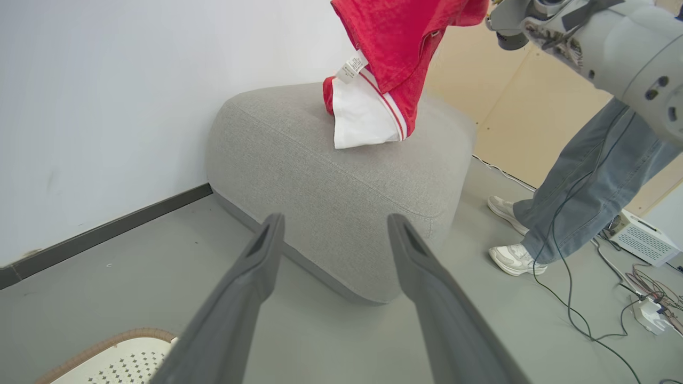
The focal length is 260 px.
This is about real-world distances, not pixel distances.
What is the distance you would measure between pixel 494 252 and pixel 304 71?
906mm

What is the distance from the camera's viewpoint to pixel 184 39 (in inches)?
18.02

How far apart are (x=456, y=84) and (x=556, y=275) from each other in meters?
1.305

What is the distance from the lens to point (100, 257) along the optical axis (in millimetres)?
521

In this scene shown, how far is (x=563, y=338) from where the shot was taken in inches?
30.48

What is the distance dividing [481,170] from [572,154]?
80.4 centimetres

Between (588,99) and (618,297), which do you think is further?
(588,99)

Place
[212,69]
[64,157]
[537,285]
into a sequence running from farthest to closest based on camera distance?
[537,285], [212,69], [64,157]

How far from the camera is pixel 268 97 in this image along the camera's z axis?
0.556 m

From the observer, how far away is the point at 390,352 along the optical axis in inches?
22.52

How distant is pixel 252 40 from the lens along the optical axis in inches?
22.72

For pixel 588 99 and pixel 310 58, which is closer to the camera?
pixel 310 58

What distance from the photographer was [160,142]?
1.771 ft

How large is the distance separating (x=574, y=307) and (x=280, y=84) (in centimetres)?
125.6

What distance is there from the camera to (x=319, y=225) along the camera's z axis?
1.654ft

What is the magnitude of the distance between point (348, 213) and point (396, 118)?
182 mm

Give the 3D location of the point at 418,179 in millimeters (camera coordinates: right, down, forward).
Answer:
(144, -14, 484)

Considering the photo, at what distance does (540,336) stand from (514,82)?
148.2 cm

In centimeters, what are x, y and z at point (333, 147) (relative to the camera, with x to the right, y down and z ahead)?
(-1.3, -7.3, 48.2)

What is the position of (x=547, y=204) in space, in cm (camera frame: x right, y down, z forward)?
(81.6, 6.7, 101.1)

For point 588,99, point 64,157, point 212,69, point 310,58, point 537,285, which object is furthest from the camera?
point 588,99

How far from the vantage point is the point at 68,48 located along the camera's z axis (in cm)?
33.2

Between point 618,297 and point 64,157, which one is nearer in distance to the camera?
point 64,157
